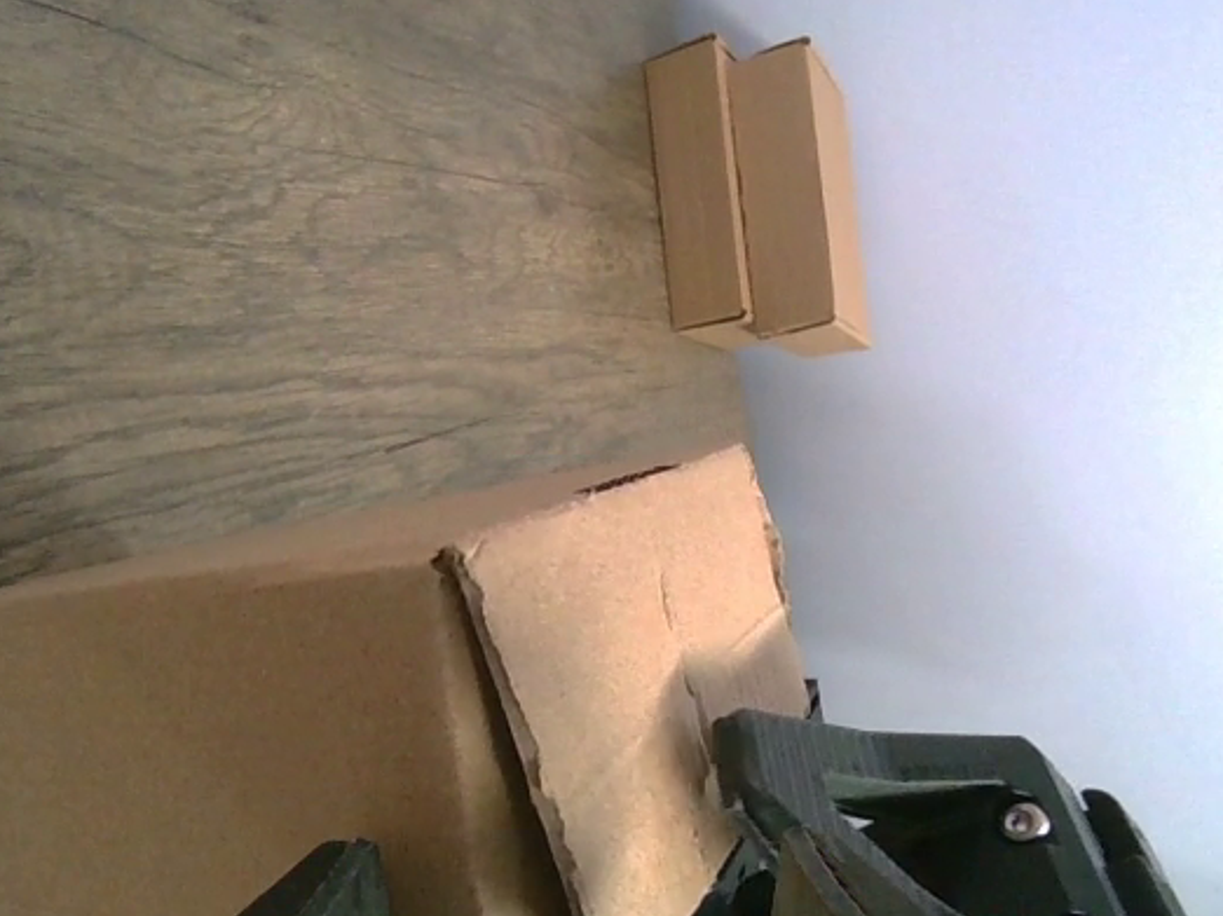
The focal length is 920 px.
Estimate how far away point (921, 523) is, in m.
0.731
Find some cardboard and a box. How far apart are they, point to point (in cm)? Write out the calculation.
Cardboard: pixel (793, 151), depth ≈ 57.8 cm
Box: pixel (476, 682), depth ≈ 9.3 cm
Offset in the image plane ≈ 30.7 cm
Depth offset = 57.8 - 9.3 = 48.5 cm
Straight-line distance = √(offset in the image plane² + depth offset²) = √(30.7² + 48.5²) = 57.4 cm
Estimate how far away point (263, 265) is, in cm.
31.1
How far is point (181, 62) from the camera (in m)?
0.288
